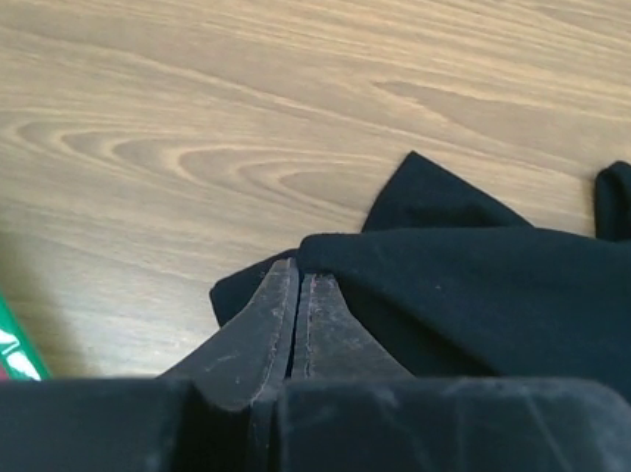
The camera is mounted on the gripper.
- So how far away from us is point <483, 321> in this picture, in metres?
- 0.301 m.
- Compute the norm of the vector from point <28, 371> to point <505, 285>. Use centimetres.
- 22.9 cm.
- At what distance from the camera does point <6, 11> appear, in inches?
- 12.9 in.
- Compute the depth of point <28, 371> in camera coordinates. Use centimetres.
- 21.8 cm.
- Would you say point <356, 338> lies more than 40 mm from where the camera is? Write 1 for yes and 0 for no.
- 1
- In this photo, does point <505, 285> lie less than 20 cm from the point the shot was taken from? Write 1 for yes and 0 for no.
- 0
